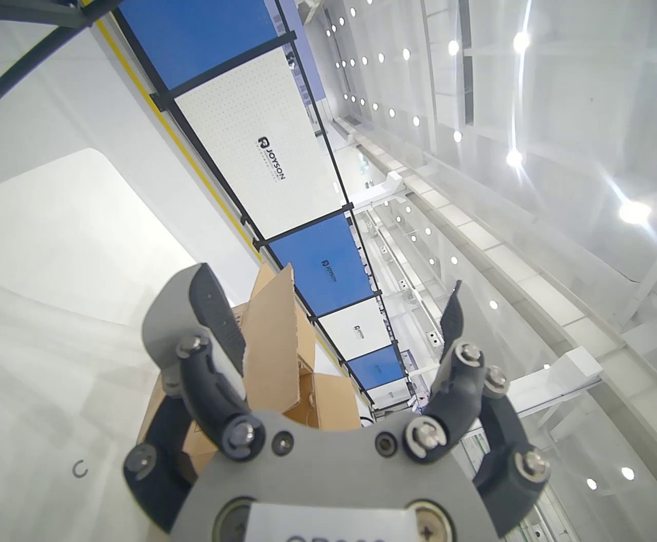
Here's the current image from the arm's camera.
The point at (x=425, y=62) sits 5.44 m from the camera.
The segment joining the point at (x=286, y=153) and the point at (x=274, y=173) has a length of 0.23 m.
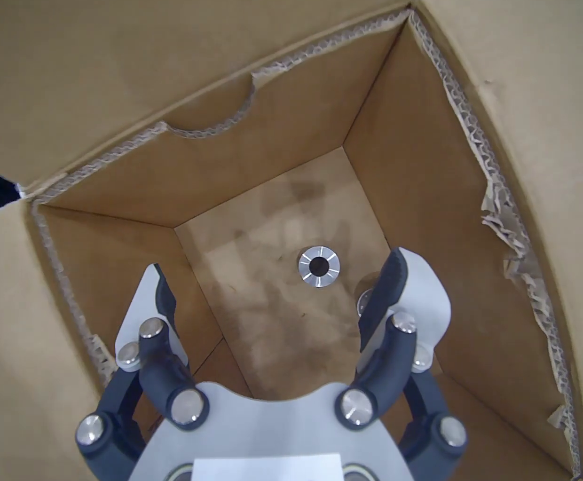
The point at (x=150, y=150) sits 0.12 m from the camera.
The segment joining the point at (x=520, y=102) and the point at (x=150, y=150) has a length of 0.19 m.
